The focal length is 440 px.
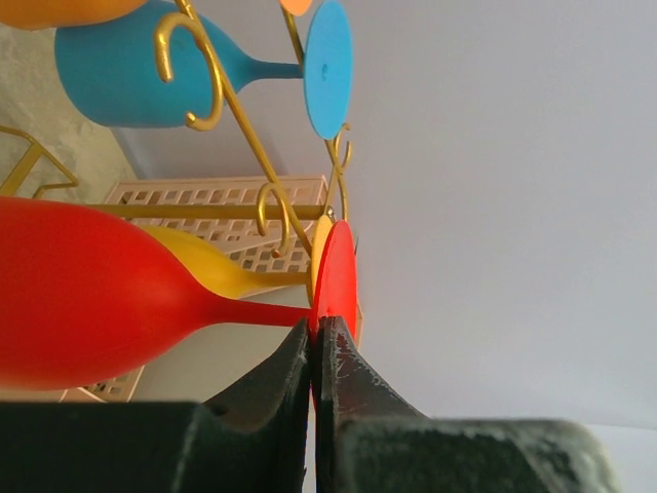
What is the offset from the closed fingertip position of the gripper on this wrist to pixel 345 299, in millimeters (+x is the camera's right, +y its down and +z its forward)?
(8, -5, 28)

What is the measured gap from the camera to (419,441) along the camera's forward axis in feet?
0.106

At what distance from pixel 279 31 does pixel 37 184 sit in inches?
11.58

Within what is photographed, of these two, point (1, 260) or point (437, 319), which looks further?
point (437, 319)

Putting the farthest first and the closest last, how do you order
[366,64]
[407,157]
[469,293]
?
[469,293] > [407,157] > [366,64]

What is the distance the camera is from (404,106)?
0.480 metres

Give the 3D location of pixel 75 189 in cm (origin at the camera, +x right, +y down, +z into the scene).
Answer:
(-28.6, -6.4, 50.9)

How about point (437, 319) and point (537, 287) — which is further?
point (437, 319)

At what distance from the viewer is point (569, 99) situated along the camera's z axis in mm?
440

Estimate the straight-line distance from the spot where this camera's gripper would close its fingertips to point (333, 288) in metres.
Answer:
0.018

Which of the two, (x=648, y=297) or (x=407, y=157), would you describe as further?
(x=648, y=297)

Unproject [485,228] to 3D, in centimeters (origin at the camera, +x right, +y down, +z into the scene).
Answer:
(20.7, -2.4, 57.5)

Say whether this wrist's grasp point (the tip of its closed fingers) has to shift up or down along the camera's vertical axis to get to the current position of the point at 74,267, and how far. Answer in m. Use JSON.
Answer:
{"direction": "up", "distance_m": 0.019}

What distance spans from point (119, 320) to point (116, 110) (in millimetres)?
187

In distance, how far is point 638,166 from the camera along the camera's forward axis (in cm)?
47.3

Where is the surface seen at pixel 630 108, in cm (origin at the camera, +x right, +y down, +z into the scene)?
(30.8, -14.1, 43.3)

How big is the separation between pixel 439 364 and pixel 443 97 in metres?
0.543

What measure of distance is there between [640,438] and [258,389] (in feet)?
3.606

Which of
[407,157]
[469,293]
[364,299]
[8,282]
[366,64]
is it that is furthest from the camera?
[364,299]

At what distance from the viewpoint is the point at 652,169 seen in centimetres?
47.2

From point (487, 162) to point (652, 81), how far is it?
17.2 cm

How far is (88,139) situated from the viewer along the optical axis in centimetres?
52.8

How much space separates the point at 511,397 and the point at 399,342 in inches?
11.31

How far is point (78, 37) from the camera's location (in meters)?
0.274

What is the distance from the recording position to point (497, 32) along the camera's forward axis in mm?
412

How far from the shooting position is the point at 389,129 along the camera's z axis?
50.3cm

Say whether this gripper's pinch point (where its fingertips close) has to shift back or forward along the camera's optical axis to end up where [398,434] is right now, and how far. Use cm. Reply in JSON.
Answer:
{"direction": "back", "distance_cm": 11.5}
